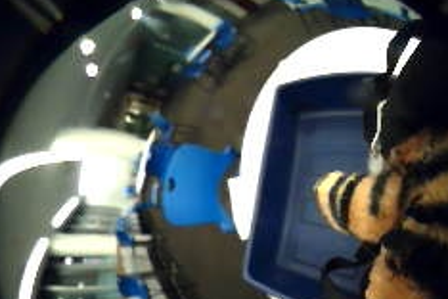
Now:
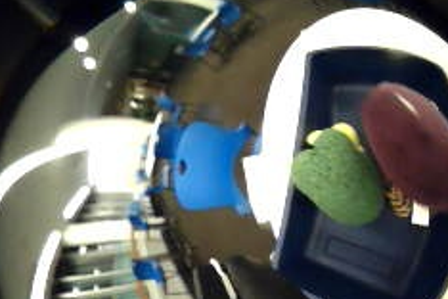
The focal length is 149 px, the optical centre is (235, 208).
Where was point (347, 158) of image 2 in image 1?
moved
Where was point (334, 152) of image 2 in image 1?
moved
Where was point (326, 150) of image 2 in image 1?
moved
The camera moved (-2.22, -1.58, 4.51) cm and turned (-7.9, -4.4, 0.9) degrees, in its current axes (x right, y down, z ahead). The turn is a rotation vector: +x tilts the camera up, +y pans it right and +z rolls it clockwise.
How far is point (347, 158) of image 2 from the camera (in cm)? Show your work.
In image 1: it moved, so can't triangulate
Depth ≈ 12.9 cm
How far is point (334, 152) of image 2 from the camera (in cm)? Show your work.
In image 1: it moved, so can't triangulate
Depth ≈ 13.6 cm
